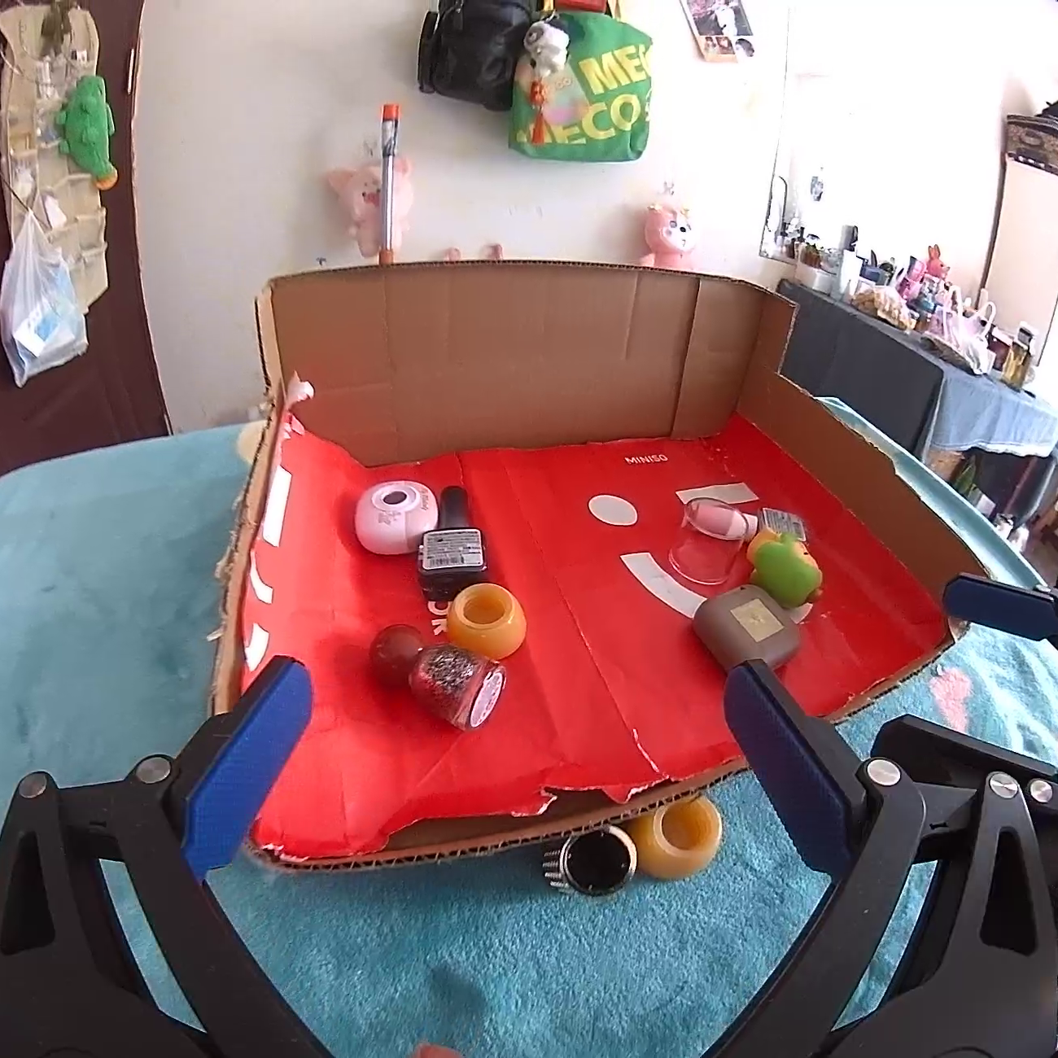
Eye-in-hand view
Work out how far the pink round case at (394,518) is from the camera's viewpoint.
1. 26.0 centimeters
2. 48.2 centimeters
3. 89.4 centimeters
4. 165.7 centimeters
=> 1.
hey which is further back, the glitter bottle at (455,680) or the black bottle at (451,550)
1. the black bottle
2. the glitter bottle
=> 1.
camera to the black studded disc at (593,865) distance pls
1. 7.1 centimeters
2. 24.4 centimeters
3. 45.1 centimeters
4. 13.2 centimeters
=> 4.
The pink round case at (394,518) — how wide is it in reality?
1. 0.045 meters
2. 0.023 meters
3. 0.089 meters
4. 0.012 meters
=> 1.
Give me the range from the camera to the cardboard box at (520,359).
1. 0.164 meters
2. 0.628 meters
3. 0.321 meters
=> 3.
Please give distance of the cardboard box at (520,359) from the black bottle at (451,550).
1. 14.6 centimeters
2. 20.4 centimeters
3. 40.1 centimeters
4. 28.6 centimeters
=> 1.
